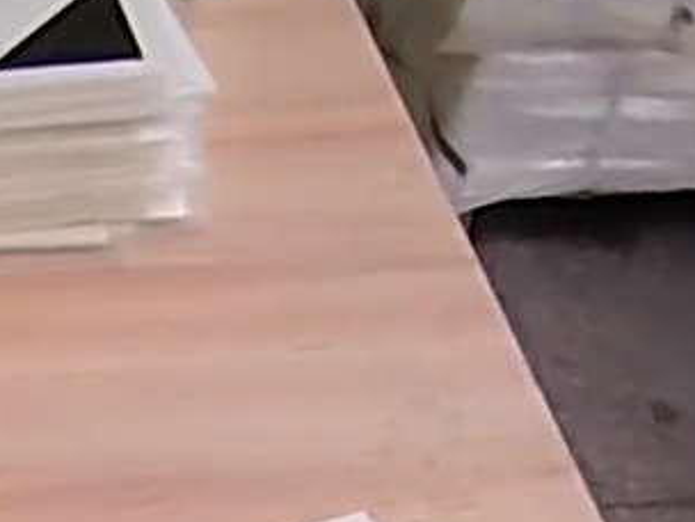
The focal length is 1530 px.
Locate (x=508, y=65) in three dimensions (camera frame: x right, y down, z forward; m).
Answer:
(0.207, -0.258, 2.081)

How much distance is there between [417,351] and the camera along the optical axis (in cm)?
98.3

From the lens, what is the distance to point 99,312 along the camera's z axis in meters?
1.007

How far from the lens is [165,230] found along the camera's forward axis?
1.042 metres

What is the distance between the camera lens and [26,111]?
0.980 meters

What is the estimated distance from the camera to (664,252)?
235.8cm

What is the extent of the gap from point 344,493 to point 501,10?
4.106 ft

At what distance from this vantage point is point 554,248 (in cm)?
240.4

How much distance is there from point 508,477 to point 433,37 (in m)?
1.294

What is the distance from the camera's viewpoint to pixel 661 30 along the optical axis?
2100 mm

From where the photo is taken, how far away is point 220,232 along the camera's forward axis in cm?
104.1

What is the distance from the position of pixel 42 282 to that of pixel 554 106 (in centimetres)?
124.0

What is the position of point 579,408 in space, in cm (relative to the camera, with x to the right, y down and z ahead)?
(29.7, 19.3, 208.6)

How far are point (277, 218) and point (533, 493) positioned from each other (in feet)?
0.865

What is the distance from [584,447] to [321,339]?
1.108 metres

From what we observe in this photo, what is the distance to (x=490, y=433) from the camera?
939mm

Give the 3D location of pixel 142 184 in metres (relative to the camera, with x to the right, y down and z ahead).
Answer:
(-0.137, -0.052, 1.025)
